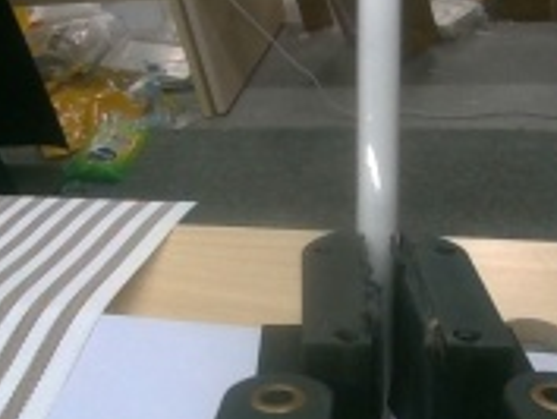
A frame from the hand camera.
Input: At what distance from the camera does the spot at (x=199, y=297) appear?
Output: The camera is 41.0 centimetres from the spot at (x=199, y=297).
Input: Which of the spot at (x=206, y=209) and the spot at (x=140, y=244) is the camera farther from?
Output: The farther one is the spot at (x=206, y=209).
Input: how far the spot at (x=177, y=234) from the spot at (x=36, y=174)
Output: Straight line: 140.4 centimetres.
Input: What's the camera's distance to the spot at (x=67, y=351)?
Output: Around 36.9 centimetres.
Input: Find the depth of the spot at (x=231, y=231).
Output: 45.4 centimetres.
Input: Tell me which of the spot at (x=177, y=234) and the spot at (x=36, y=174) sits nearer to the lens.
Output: The nearer one is the spot at (x=177, y=234).
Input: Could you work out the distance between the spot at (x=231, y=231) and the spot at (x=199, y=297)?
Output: About 6.0 centimetres.
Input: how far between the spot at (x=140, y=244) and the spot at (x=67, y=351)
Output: About 10.5 centimetres.
